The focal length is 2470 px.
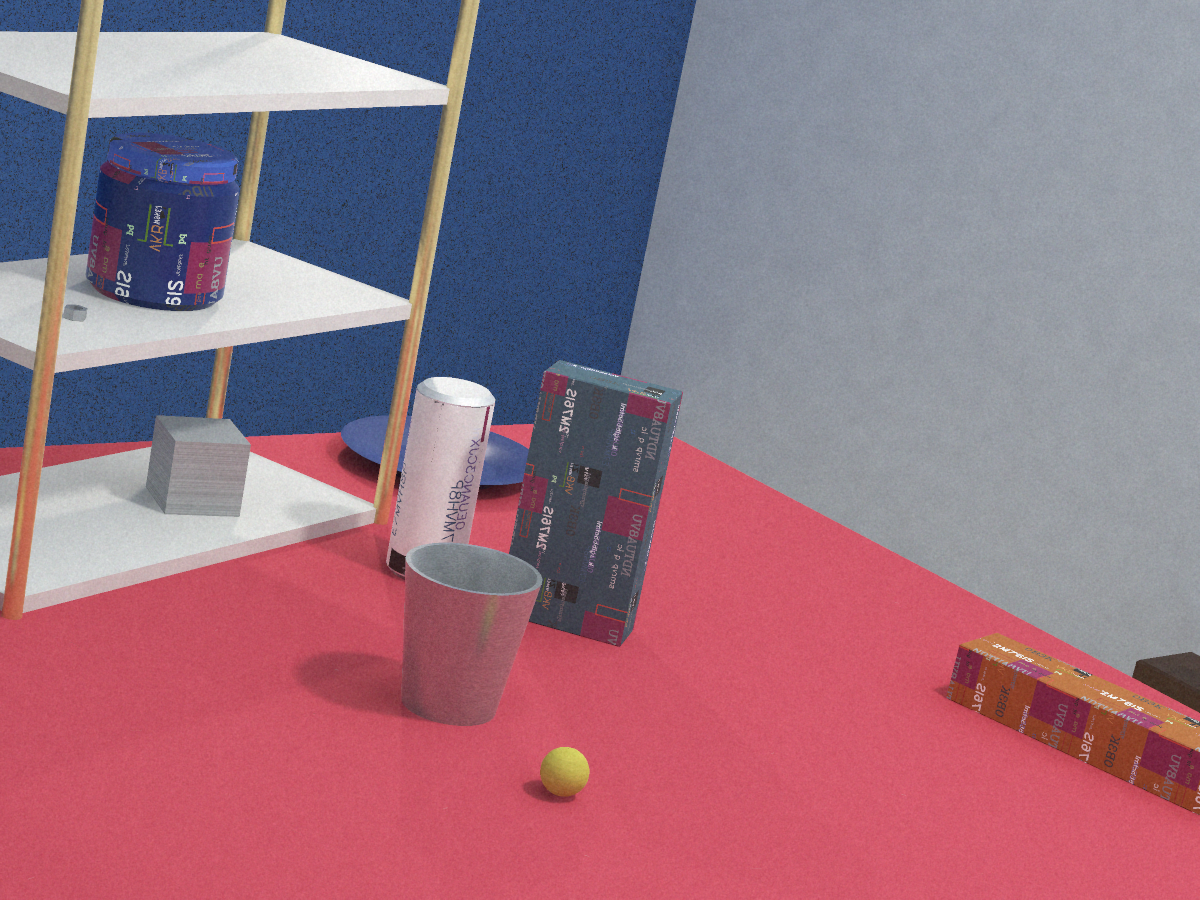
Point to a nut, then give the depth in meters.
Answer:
(75,312), 1.514 meters

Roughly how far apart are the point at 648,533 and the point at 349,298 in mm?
271

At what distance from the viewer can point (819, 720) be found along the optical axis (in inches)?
61.76

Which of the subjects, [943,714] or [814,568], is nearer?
[943,714]

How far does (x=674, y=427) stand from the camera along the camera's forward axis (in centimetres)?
161.1

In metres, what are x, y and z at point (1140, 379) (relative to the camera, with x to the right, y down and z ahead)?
(0.933, -0.122, 4.257)

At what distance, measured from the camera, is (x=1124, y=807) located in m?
1.528

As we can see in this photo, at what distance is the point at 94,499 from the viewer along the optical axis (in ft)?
5.472

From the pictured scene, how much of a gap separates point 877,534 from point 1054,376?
0.508 m

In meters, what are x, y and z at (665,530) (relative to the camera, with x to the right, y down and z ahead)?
(0.050, 0.061, 1.874)

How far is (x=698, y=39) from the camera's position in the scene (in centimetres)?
491.3

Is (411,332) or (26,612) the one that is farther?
(411,332)

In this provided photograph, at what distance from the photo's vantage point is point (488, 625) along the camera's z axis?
1.426 m

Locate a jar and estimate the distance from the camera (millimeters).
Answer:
(163,222), 1554 millimeters

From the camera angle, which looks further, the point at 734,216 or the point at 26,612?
the point at 734,216

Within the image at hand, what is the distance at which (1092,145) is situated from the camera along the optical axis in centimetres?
428.9

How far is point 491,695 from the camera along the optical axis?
1.455 metres

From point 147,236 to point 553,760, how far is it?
0.441m

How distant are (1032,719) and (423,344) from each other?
3181 mm
